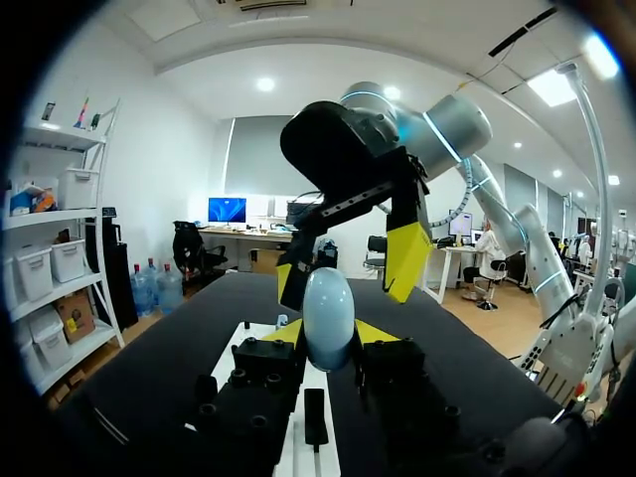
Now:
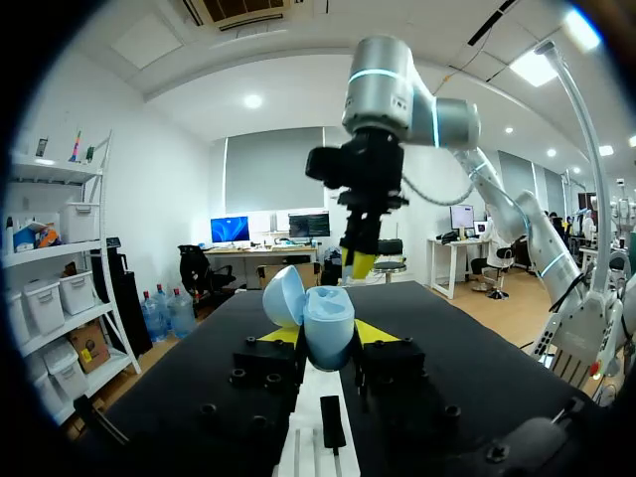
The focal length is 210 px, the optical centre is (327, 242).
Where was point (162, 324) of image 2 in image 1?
[149, 299]
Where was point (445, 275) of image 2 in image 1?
[437, 280]
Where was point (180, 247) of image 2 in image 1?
[175, 223]
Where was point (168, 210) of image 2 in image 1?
[167, 184]
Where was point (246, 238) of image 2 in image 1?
[243, 220]
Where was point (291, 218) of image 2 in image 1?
[289, 204]
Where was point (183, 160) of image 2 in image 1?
[187, 136]
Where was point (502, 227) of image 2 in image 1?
[499, 239]
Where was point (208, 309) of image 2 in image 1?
[196, 287]
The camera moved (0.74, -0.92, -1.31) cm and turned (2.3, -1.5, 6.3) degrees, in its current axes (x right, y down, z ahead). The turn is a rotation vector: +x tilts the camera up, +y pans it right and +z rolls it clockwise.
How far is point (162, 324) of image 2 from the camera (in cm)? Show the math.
Match in image 1: (149, 299)
Lens distortion: too large to triangulate
Depth by eye ≈ 138.3 cm
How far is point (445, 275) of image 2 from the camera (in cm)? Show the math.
Match in image 1: (437, 280)
Lens distortion: too large to triangulate
Depth by eye ≈ 257.0 cm
